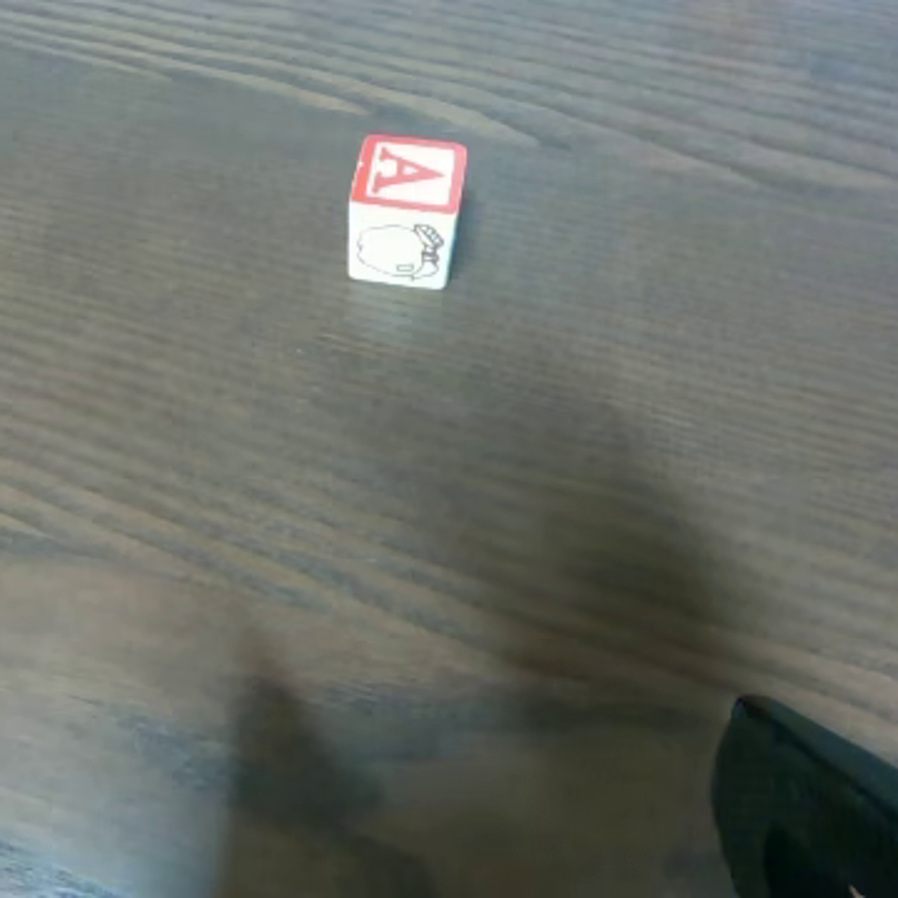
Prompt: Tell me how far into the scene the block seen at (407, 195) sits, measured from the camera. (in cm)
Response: 22.4 centimeters

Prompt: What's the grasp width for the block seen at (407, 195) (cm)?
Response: 3.0 centimeters

